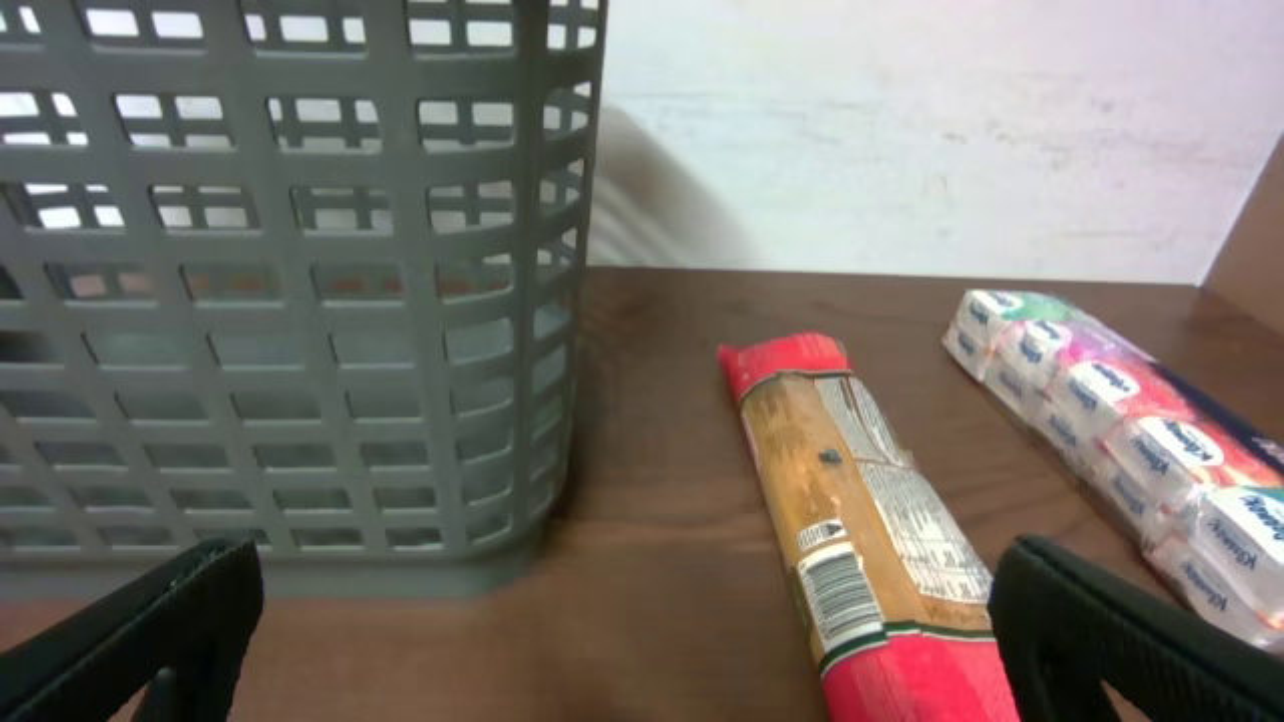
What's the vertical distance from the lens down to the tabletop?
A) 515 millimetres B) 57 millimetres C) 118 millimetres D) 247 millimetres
D) 247 millimetres
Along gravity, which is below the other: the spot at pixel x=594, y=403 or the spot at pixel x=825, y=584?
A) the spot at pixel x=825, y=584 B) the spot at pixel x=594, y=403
B) the spot at pixel x=594, y=403
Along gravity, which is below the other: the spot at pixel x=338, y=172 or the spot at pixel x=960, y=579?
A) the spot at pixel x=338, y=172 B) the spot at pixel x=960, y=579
B) the spot at pixel x=960, y=579
